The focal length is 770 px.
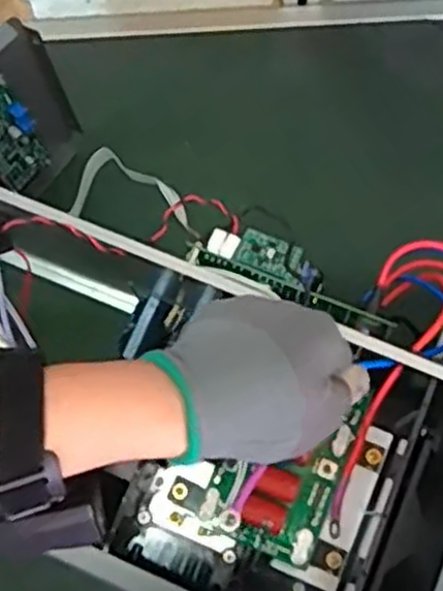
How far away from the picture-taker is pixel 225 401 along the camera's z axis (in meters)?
0.36

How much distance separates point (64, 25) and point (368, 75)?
30.0cm

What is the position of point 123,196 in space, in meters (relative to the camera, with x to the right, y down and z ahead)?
(-0.080, -0.080, 0.628)

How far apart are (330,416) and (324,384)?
0.02m

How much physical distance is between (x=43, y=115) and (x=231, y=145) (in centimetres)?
17.4

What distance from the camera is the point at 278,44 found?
74.0 centimetres

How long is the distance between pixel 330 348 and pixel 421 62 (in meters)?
0.45

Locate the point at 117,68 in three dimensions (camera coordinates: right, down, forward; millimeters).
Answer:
(-99, -217, 735)

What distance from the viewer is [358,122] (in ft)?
2.36

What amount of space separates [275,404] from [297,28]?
0.50 meters

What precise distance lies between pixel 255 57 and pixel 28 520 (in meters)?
0.51

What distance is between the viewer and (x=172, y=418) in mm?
345

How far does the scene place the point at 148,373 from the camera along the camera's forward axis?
1.149 ft

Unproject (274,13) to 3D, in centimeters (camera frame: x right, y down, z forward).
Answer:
(5.2, -27.7, 75.5)

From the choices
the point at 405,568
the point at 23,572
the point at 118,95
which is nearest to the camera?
the point at 405,568

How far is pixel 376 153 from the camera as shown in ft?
2.33

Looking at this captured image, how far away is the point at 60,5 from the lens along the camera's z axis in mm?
771

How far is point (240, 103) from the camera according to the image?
0.72m

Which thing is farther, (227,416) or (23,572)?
(23,572)

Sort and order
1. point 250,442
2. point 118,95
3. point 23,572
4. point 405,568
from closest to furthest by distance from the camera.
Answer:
point 250,442 < point 405,568 < point 23,572 < point 118,95

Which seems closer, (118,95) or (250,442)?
(250,442)

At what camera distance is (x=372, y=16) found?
75.4 centimetres

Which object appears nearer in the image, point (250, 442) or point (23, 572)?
point (250, 442)
